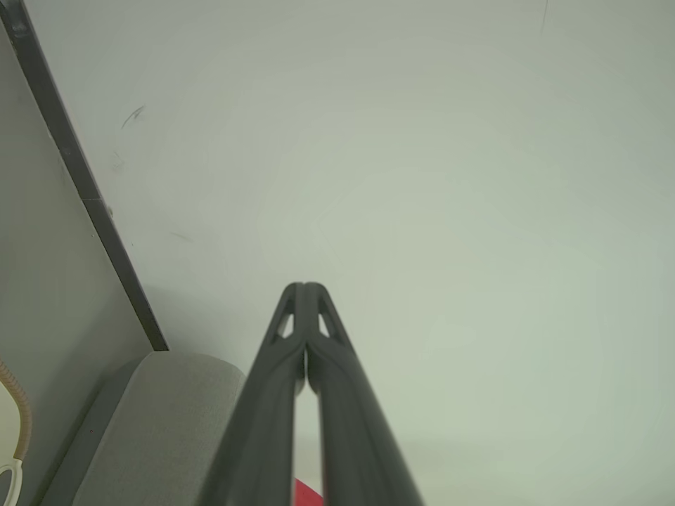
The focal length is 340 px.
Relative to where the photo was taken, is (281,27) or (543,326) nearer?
(281,27)

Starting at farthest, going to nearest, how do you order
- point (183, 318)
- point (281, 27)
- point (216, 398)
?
point (183, 318) > point (216, 398) > point (281, 27)

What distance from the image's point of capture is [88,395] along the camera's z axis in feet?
2.383

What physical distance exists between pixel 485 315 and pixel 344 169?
1.735 ft

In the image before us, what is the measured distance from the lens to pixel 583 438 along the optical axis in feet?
3.932

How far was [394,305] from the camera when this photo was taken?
2.880 feet

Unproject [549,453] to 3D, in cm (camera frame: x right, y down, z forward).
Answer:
(77.6, 73.4, 123.5)

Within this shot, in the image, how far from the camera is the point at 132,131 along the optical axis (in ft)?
2.124

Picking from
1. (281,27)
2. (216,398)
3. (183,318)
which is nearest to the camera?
(281,27)

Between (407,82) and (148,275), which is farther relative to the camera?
(148,275)

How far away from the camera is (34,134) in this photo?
61.4 centimetres

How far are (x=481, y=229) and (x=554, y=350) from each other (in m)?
0.471

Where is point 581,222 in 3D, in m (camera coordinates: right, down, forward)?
(0.536, -0.067, 0.782)

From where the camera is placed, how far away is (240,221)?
0.755 meters

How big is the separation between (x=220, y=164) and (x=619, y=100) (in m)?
0.776

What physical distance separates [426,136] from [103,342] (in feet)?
2.927

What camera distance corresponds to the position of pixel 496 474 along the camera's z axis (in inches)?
51.07

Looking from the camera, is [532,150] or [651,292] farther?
[651,292]

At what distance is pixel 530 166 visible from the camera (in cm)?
71.8

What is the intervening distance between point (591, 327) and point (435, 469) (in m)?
0.765

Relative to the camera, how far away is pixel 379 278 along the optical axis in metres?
0.841

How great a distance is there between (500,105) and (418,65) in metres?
0.169

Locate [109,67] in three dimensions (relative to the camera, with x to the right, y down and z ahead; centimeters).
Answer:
(-41.5, -34.0, 59.3)
